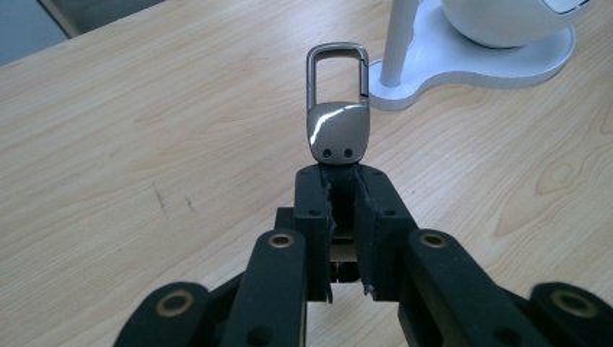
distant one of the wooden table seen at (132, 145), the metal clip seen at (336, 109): The wooden table.
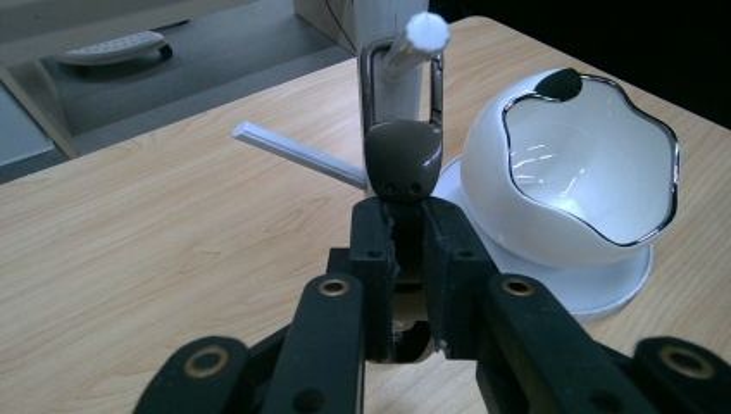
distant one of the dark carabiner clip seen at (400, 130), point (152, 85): Point (152, 85).
